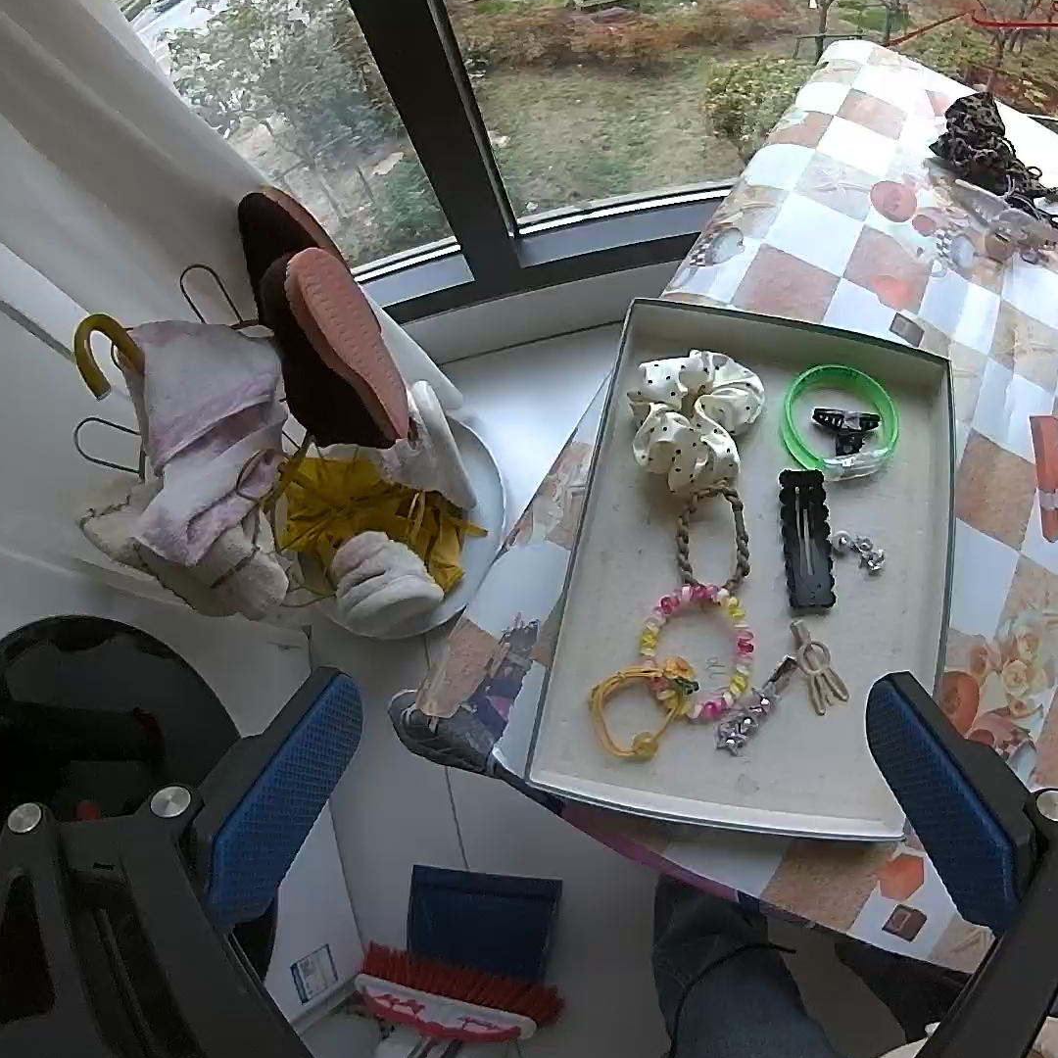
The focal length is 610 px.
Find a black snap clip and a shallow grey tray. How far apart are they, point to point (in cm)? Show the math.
Black snap clip: at (805, 556), depth ≈ 33.2 cm
Shallow grey tray: at (816, 766), depth ≈ 30.3 cm
Difference in the image plane ≈ 11.8 cm
Depth difference = 33.2 − 30.3 = 2.9 cm
Distance = √(difference in the image plane² + depth difference²) = √(11.8² + 2.9²) = 12.2 cm
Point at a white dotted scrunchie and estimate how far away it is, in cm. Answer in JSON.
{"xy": [688, 419], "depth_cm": 32.5}
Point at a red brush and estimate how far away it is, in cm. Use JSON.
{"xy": [457, 997], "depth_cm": 62.0}
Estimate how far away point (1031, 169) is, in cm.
42.4
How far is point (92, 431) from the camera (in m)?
0.474
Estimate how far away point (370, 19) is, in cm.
43.9
